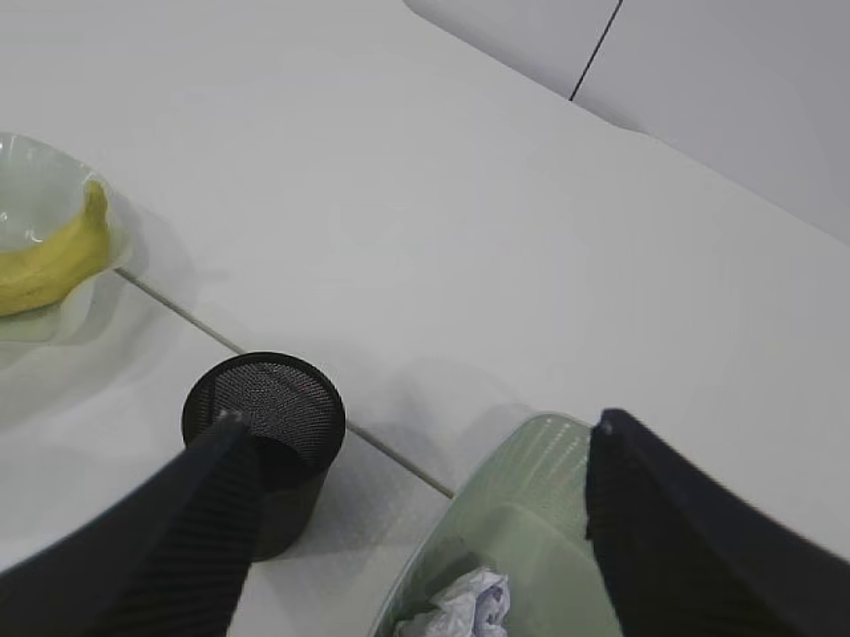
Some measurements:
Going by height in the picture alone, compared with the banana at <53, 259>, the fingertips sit lower.
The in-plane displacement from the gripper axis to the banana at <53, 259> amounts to 9.4 inches left and 3.4 inches down.
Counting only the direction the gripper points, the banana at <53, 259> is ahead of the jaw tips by 12.4 inches.
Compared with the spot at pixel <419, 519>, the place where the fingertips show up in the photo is higher.
